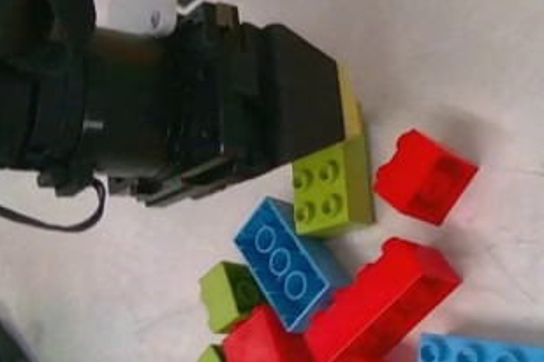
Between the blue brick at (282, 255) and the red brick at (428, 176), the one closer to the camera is the red brick.
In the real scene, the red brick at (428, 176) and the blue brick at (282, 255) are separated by 0.092 metres, point to point.
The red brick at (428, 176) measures 0.035 metres across.
